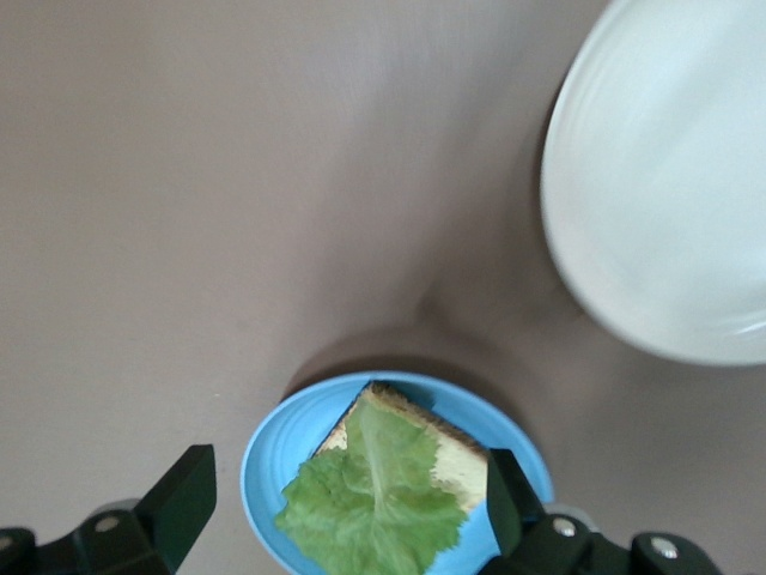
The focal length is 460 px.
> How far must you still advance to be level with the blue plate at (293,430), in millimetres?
128 millimetres
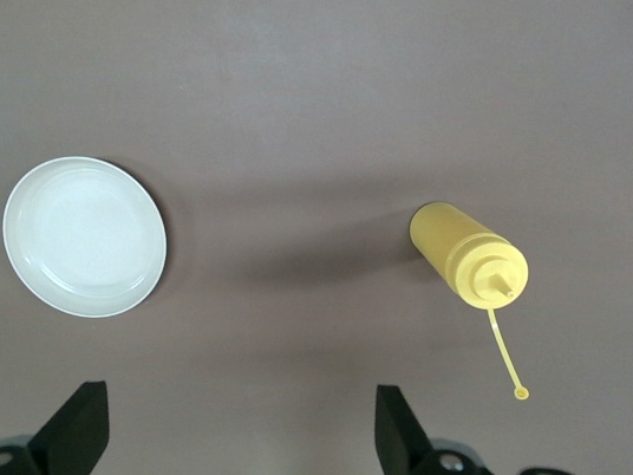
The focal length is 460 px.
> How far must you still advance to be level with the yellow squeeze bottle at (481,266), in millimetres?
215 millimetres
